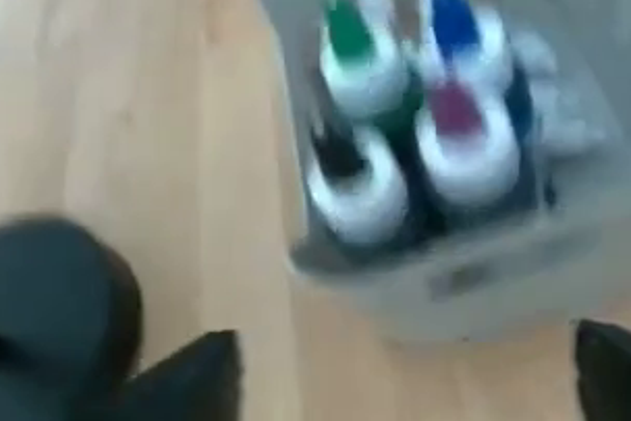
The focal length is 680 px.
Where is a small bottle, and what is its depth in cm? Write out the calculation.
Pixel: (472, 154)
Edge pixels: (424, 167), (513, 133)
Span in the image = √((513 − 424)² + (167 − 133)²) = 95 px
Physical span ≈ 2.7 cm
Distance = focal length × physical span ÷ span in the image = 680 × 2.7 ÷ 95 = 19.3 cm
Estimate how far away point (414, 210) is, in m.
0.21
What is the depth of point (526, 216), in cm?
20.4
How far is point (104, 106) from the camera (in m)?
0.43
